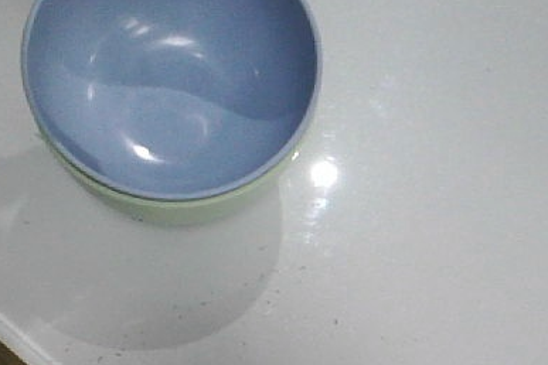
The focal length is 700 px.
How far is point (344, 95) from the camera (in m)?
0.395
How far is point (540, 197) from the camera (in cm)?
36.8
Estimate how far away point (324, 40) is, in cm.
41.1
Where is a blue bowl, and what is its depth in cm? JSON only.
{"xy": [172, 61], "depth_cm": 36.7}
